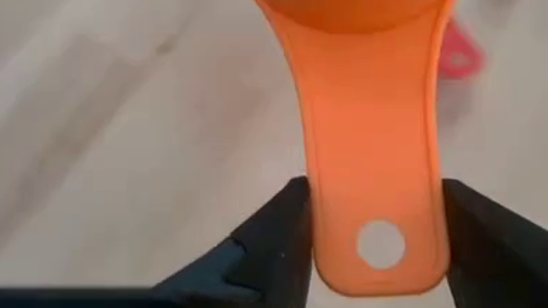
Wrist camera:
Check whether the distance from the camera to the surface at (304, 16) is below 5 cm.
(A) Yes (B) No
B
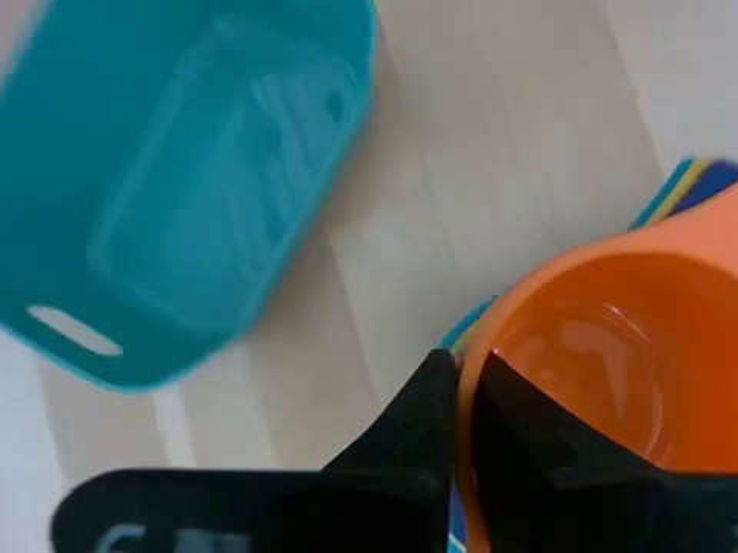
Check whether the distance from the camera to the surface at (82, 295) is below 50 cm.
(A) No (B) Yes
B
